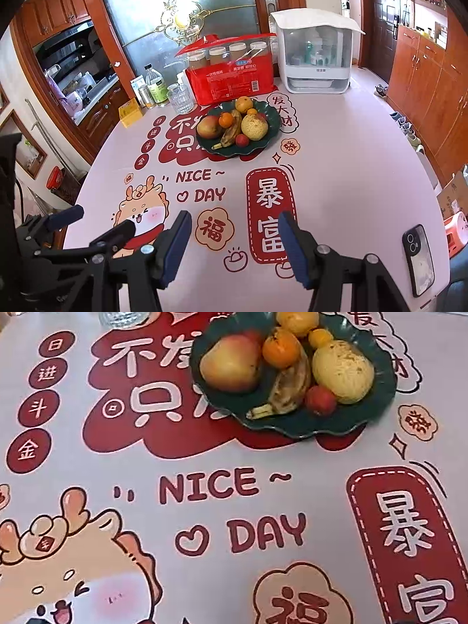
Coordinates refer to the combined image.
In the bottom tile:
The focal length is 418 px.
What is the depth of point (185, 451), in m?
0.415
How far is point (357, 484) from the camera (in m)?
0.386
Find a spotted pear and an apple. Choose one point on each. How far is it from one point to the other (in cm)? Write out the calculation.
Spotted pear: at (344, 371), depth ≈ 39.5 cm
Apple: at (230, 364), depth ≈ 40.0 cm
Gap across the image ≈ 11.7 cm
Depth gap = 40.0 − 39.5 = 0.5 cm
Distance = √(gap across the image² + depth gap²) = √(11.7² + 0.5²) = 11.7 cm
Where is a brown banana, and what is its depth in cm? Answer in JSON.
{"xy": [288, 388], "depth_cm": 40.9}
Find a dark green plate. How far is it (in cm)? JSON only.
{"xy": [375, 404], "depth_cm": 41.6}
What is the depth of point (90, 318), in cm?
56.5
